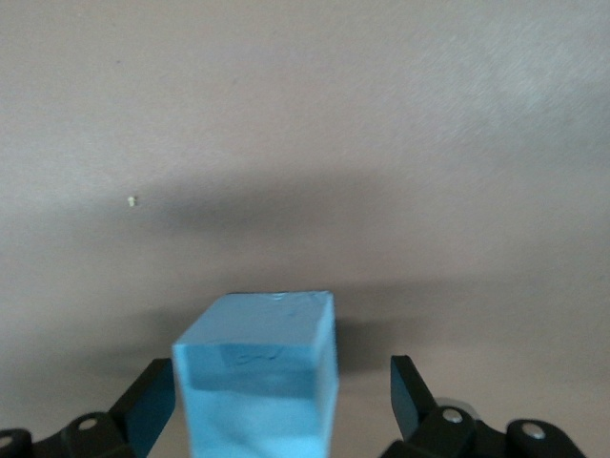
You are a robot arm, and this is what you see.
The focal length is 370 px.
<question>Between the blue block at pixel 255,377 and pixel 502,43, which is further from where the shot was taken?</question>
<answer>pixel 502,43</answer>
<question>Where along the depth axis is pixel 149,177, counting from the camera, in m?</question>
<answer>0.197 metres</answer>
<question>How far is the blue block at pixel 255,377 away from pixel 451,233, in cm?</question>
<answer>11.2 centimetres</answer>
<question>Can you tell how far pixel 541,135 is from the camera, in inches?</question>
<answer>6.4 inches</answer>
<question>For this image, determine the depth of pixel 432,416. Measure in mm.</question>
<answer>106 millimetres</answer>
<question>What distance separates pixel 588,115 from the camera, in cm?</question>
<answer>15.9 centimetres</answer>
